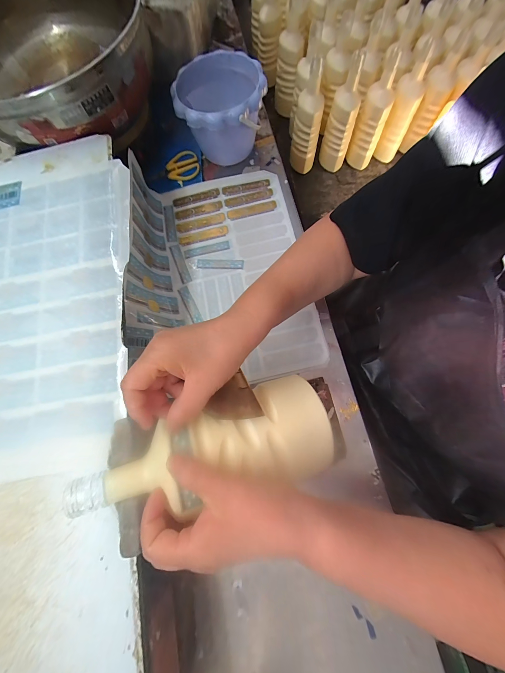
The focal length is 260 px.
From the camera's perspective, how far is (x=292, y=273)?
0.283 meters

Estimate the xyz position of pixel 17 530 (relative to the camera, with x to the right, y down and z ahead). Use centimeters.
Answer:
(-24.6, 20.3, 27.1)

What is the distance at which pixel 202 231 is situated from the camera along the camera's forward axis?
0.486 meters

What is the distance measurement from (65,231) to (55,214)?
0.035m

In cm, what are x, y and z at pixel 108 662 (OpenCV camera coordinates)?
(-13.1, 29.7, 23.6)

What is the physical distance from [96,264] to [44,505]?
0.912 feet

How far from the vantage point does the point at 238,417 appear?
0.823ft

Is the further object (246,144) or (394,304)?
(246,144)

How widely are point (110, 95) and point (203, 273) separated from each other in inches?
10.56

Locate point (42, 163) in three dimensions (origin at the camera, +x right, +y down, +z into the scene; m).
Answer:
(-0.308, -0.254, 0.380)

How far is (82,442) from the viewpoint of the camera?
284 millimetres

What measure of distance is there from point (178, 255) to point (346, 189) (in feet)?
2.016

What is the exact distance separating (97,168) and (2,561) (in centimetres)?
48.1

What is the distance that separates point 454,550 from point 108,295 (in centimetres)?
43.5

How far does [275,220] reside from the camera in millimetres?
479

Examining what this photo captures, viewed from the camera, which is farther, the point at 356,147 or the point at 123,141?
the point at 356,147

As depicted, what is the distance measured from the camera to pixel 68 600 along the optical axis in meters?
0.252

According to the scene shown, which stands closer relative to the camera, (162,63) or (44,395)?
(44,395)

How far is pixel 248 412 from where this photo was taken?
0.254m

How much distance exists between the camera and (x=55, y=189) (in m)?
0.367

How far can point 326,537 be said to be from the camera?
20.3 centimetres

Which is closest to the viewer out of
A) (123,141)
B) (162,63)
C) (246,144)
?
(123,141)

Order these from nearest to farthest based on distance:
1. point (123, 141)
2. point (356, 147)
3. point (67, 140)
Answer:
point (67, 140), point (123, 141), point (356, 147)
